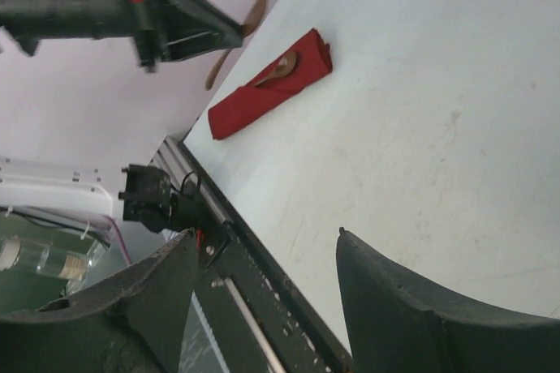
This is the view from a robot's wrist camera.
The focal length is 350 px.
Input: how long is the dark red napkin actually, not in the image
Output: 260 mm
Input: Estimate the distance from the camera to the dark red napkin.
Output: 618 mm
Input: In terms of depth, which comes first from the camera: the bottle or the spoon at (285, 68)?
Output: The spoon
